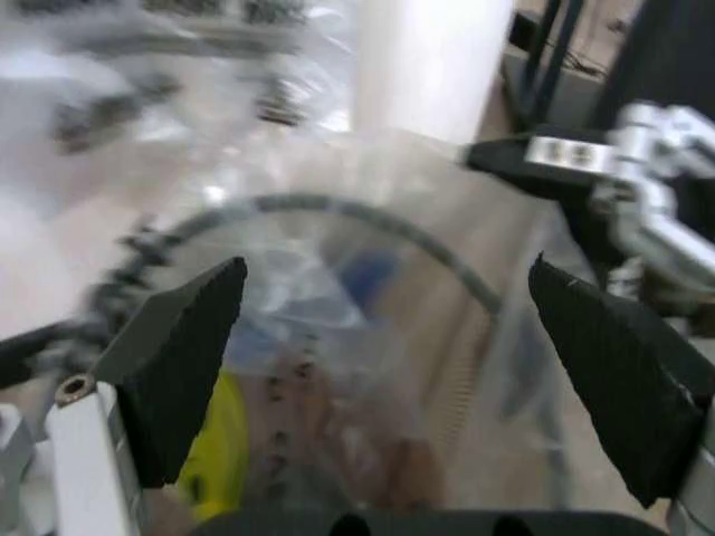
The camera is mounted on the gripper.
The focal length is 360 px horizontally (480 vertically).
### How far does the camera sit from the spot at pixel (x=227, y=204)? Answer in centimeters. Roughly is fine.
22 centimeters

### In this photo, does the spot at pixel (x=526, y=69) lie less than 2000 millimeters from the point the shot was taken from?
yep

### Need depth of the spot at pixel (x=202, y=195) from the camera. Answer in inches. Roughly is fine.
9 inches

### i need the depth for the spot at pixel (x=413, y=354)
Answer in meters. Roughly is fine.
0.26 meters

